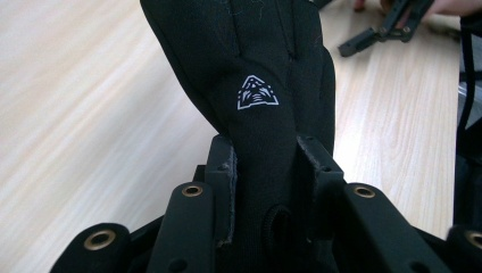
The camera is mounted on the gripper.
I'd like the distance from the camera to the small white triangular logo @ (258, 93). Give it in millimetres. 97
